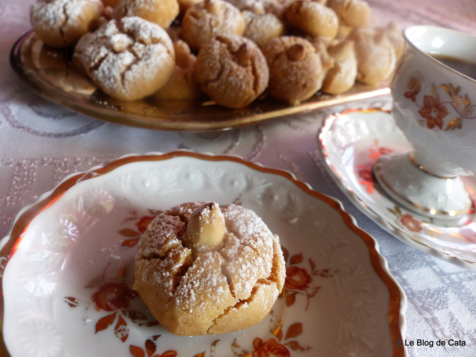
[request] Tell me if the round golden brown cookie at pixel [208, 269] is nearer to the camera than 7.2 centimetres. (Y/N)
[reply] N
